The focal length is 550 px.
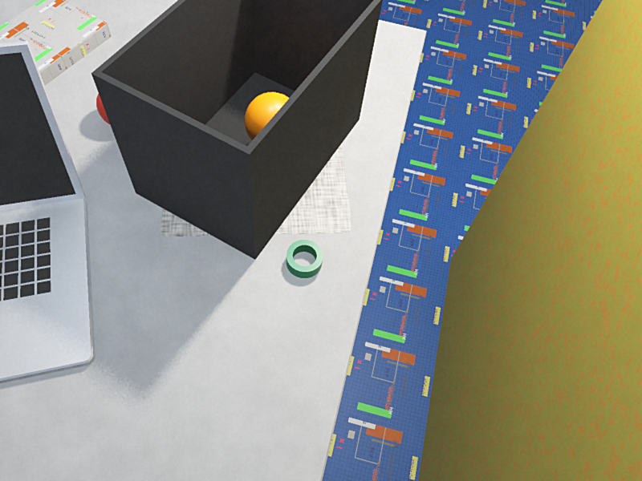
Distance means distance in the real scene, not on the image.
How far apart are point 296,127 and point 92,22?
500 millimetres

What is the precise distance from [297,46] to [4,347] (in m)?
0.558

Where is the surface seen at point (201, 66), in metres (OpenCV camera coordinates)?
(-0.164, -0.239, 0.753)

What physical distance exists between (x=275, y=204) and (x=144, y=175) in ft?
0.576

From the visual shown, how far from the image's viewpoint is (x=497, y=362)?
944 millimetres

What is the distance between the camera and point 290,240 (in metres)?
0.751

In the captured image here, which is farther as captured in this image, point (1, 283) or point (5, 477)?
point (1, 283)

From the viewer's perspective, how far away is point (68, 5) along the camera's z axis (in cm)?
91.9

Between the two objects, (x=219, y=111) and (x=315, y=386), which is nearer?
(x=315, y=386)

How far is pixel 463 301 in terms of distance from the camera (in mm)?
1324

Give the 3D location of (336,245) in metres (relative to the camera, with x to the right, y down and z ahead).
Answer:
(0.021, 0.007, 0.752)

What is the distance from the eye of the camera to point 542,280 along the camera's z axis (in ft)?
2.724

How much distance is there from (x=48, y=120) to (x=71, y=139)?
0.154 m

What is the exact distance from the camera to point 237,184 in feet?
1.973

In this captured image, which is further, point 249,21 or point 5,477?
point 249,21

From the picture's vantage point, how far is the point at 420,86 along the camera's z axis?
78.64 inches

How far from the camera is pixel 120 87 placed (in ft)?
1.883
